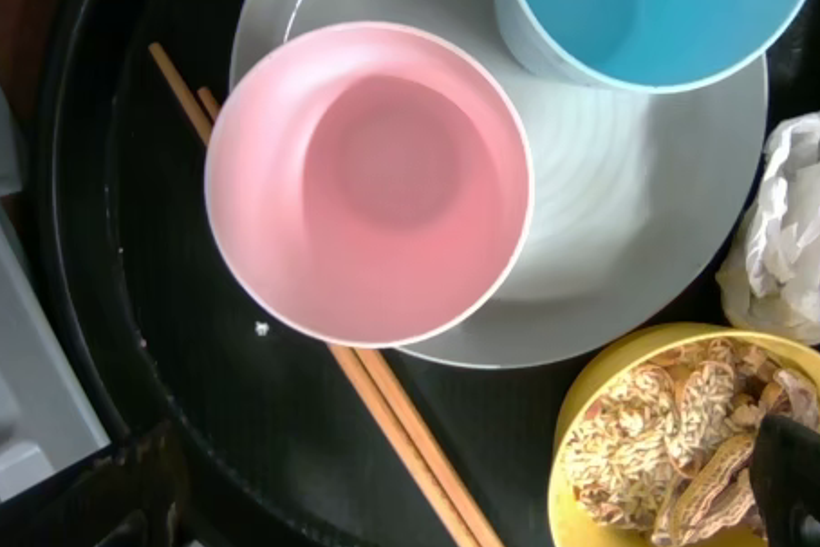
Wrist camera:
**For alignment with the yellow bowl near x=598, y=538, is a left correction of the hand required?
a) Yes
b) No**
b) No

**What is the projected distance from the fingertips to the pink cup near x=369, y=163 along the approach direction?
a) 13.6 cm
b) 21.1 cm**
a) 13.6 cm

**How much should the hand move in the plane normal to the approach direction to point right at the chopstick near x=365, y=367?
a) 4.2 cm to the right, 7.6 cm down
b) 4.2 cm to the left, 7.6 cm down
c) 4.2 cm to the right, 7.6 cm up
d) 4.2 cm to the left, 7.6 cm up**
b) 4.2 cm to the left, 7.6 cm down

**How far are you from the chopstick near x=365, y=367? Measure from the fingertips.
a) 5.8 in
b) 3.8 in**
a) 5.8 in

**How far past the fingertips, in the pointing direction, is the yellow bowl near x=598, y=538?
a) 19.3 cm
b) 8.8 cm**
b) 8.8 cm

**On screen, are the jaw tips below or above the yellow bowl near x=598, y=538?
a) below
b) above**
b) above

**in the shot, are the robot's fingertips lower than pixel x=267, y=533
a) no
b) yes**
a) no

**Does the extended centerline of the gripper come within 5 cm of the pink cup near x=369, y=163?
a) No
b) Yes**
b) Yes

